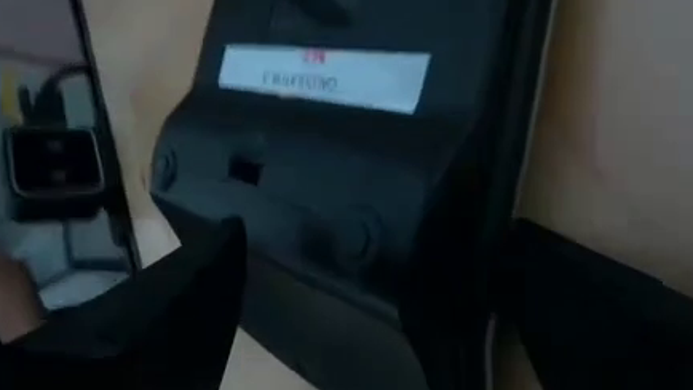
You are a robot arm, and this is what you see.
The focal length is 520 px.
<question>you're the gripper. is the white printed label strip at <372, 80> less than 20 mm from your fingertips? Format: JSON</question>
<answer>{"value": false}</answer>
